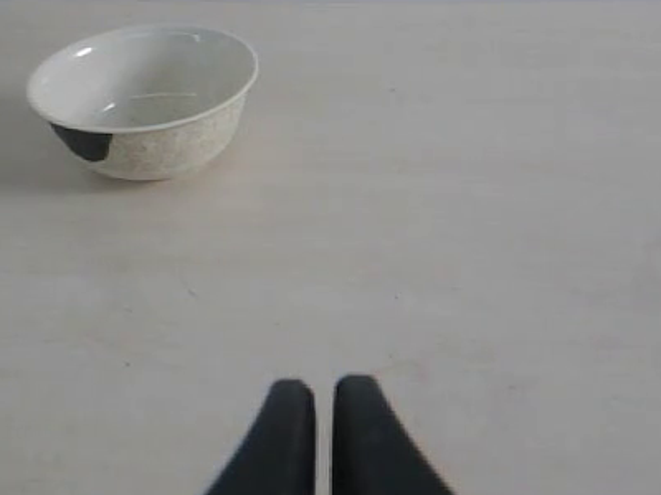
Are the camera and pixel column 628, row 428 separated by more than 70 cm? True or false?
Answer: false
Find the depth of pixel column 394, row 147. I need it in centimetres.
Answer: 48.1 cm
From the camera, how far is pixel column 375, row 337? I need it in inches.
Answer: 14.2 in
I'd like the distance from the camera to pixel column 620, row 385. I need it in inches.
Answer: 13.2 in
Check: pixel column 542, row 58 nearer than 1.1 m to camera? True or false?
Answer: true
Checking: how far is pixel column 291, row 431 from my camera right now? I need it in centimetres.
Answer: 9.8 cm
